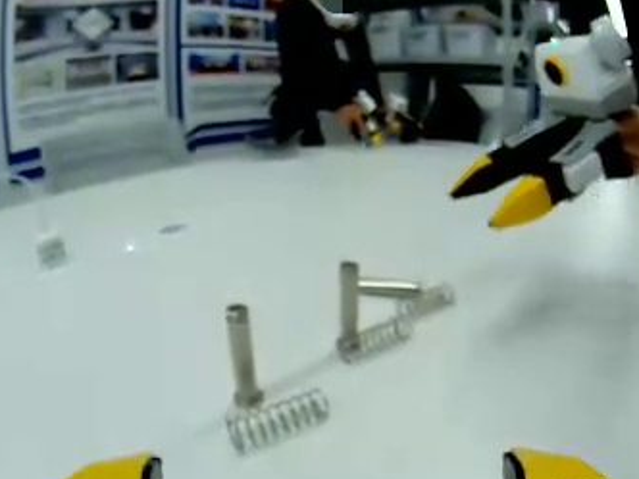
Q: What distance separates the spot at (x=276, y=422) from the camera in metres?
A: Around 0.19 m
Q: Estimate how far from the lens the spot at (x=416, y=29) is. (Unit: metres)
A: Around 2.52 m
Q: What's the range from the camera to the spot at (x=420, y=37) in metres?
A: Around 2.51 m
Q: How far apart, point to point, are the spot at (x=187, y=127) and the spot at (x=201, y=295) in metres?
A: Around 2.22 m
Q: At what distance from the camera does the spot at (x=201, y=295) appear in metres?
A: Around 0.34 m
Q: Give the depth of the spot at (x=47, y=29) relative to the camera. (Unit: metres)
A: Around 1.54 m
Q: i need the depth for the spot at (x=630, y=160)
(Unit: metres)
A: Around 0.27 m
